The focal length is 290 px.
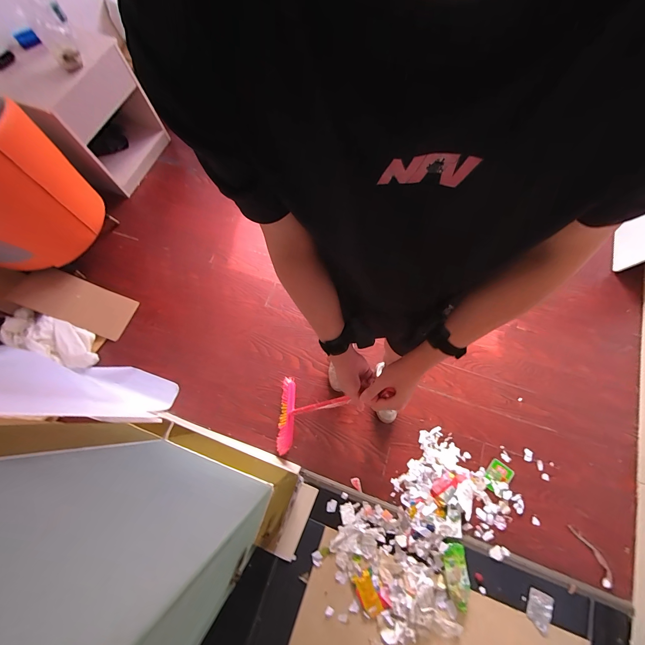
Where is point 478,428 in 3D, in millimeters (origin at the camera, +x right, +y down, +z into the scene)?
(714, 488, 1331)

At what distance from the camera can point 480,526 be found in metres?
1.190

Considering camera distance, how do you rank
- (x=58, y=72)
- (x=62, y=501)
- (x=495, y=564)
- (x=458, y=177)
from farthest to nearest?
(x=58, y=72), (x=495, y=564), (x=62, y=501), (x=458, y=177)

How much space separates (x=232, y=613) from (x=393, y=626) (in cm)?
60.6

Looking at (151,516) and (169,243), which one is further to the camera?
(169,243)

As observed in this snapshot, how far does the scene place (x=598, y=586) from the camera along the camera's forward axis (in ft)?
3.634

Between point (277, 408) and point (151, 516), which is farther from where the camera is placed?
point (277, 408)

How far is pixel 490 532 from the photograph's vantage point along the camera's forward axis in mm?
1177

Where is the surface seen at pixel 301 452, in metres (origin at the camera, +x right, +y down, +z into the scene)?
(-0.092, 0.579, 1.293)

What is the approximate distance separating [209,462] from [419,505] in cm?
89.9

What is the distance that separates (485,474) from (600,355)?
0.863 m

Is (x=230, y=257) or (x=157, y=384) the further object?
(x=230, y=257)

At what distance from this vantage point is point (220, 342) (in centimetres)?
151.4

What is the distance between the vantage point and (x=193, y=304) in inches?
63.23

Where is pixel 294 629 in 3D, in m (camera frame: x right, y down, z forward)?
(-0.106, 1.162, 1.098)

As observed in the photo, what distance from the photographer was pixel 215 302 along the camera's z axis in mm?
1590

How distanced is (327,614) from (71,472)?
104.9 centimetres

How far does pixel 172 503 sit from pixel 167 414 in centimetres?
37.4

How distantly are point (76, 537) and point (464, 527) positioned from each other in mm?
1358

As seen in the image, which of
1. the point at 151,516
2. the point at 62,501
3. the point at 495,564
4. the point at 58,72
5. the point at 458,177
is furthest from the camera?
the point at 58,72

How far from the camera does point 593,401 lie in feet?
4.451

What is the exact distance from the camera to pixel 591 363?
4.702ft

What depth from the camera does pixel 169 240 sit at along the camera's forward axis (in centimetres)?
170.2
